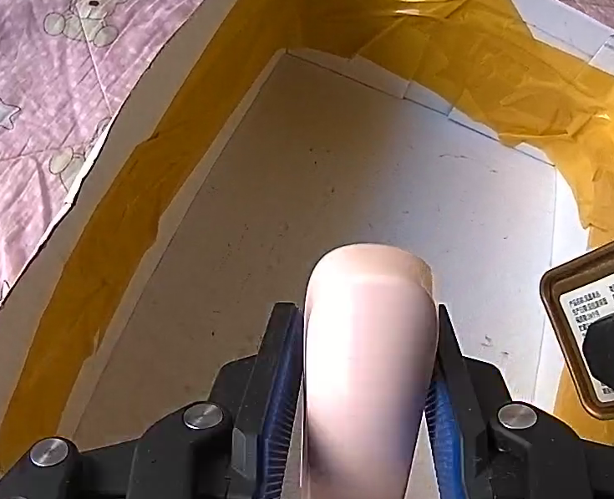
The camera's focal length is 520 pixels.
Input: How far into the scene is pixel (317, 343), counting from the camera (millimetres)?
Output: 95
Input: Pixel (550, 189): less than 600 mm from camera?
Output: yes
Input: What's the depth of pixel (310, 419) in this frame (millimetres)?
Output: 99
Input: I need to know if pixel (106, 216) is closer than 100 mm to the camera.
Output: no
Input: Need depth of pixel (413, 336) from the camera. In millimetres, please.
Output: 91
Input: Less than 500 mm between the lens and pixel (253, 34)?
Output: yes
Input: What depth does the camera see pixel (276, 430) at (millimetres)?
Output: 86
